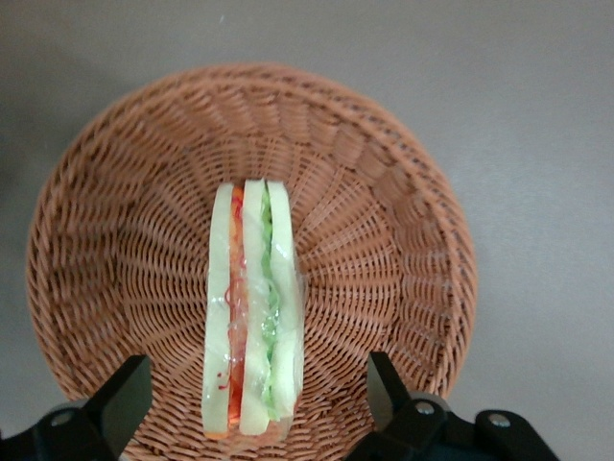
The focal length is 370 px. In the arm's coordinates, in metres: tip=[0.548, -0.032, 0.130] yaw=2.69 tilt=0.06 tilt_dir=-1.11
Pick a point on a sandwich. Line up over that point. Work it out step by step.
Sandwich: at (254, 312)
Where the gripper would land: (290, 322)
Gap right in the image ≈ -0.019 m
Gap up in the image ≈ 0.006 m
Image right, in the arm's axes = (cos(yaw), sin(yaw)) = (cos(2.69), sin(2.69)) = (-0.900, 0.436)
Image up, in the arm's axes = (-sin(yaw), cos(yaw)) = (-0.436, -0.900)
Move = gap right · image right + gap up · image up = -0.019 · (-0.900, 0.436) + 0.006 · (-0.436, -0.900) = (0.014, -0.014) m
Goal = tip + move = (0.548, -0.032) + (0.014, -0.014) = (0.562, -0.046) m
Distance to move = √(0.014² + (-0.014)²) = 0.01980 m
Already lined up (within 0.02 m)? 0.01980 < 0.02, so yes
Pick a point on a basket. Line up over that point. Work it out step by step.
Basket: at (115, 240)
Where the gripper would land: (290, 322)
Gap right in the image ≈ -0.138 m
Gap up in the image ≈ 0.034 m
Image right, in the arm's axes = (cos(yaw), sin(yaw)) = (cos(2.69), sin(2.69)) = (-0.900, 0.436)
Image up, in the arm's axes = (-sin(yaw), cos(yaw)) = (-0.436, -0.900)
Move = gap right · image right + gap up · image up = -0.138 · (-0.900, 0.436) + 0.034 · (-0.436, -0.900) = (0.109, -0.091) m
Goal = tip + move = (0.548, -0.032) + (0.109, -0.091) = (0.657, -0.123) m
Distance to move = √(0.109² + (-0.091)²) = 0.142 m
Already lined up (within 0.02 m)? 0.142 ≥ 0.02, so no
